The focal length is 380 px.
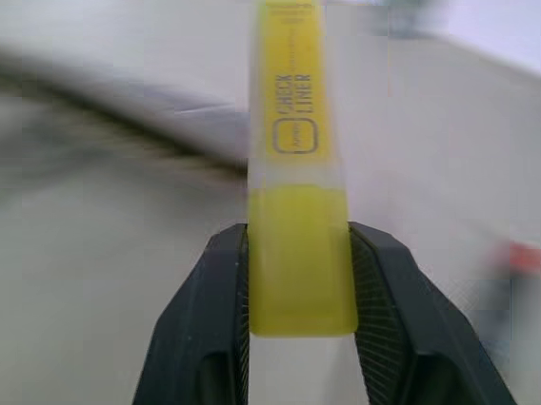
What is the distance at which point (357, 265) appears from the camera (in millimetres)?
84

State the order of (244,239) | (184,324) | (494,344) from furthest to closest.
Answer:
(494,344)
(244,239)
(184,324)

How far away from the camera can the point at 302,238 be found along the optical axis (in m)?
0.090

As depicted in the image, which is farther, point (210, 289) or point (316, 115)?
point (316, 115)

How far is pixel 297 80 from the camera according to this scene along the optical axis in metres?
0.114

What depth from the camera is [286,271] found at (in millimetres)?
86

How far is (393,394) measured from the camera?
2.48 inches

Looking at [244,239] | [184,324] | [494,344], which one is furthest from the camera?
[494,344]

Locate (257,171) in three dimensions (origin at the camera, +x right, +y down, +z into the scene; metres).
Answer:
(-0.003, -0.008, 0.099)

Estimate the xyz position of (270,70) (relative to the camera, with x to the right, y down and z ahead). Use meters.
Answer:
(0.000, -0.041, 0.116)

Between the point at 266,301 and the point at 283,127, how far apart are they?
48 millimetres

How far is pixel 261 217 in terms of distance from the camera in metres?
0.093

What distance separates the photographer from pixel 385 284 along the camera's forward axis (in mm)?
68

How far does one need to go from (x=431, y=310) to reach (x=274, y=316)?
33mm

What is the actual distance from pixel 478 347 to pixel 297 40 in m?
0.101

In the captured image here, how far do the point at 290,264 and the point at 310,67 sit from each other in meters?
0.064

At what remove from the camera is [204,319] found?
6.3 cm

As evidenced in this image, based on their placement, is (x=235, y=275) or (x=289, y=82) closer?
(x=235, y=275)

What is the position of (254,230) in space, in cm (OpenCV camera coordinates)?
(-0.4, 0.7, 9.2)

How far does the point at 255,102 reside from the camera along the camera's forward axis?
111 mm

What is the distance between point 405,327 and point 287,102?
71mm

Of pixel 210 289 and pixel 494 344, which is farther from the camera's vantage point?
pixel 494 344
